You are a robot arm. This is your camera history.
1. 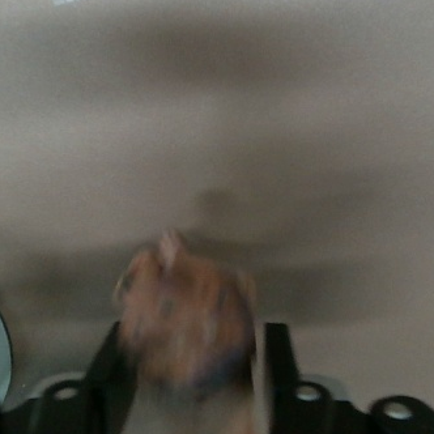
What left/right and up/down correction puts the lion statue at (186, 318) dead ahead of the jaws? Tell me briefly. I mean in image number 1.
0.1 centimeters left and 2.6 centimeters up.
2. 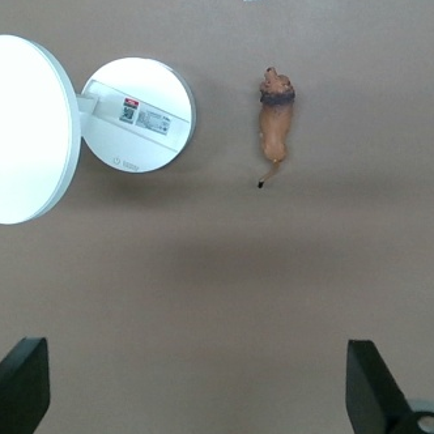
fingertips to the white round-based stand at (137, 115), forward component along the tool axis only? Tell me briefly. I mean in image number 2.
36.3 centimeters or so.
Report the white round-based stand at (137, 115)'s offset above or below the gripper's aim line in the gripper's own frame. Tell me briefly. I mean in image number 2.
Offset is 7.6 centimeters up.
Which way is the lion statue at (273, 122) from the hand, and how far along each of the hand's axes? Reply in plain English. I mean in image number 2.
5.0 centimeters right, 7.0 centimeters up and 33.0 centimeters forward, relative to the hand.
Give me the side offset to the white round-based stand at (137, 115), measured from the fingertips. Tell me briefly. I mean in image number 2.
Something like 8.6 centimeters left.
